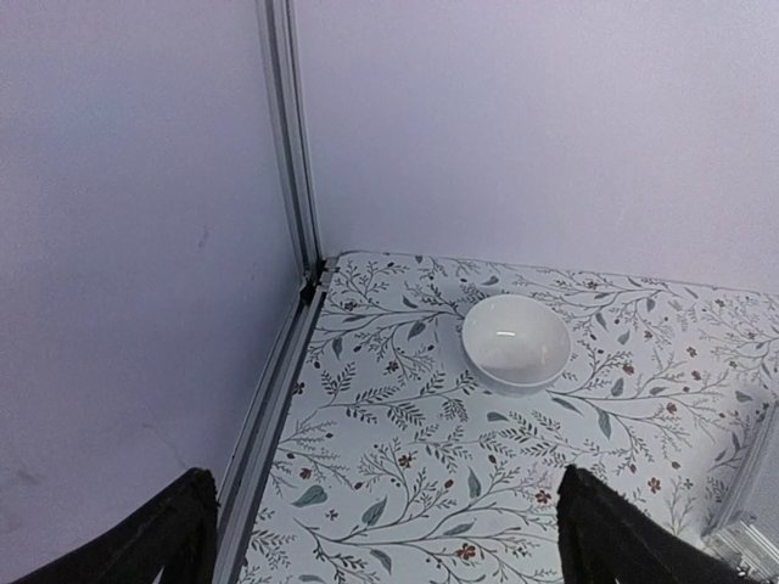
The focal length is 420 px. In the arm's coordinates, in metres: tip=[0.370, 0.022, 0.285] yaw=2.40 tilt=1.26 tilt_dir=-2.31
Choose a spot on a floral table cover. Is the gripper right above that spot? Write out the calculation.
Floral table cover: pixel (412, 475)
Where the gripper would land: below the image
Offset right in the image ≈ 0.021 m
Offset up in the image ≈ 0.112 m
Image right, in the arm's axes = (cos(yaw), sin(yaw)) = (cos(2.40), sin(2.40)) = (-0.737, 0.675)
Image up, in the arm's axes = (-sin(yaw), cos(yaw)) = (-0.675, -0.737)
Move = offset right × image right + offset up × image up = 0.021 × (-0.737, 0.675) + 0.112 × (-0.675, -0.737) = (-0.091, -0.068) m
Target = tip + move = (0.370, 0.022) + (-0.091, -0.068) = (0.279, -0.046) m
Length of the move = √((-0.091)² + (-0.068)²) = 0.114 m
Lined up (within 0.02 m)? 0.114 ≥ 0.02, so no
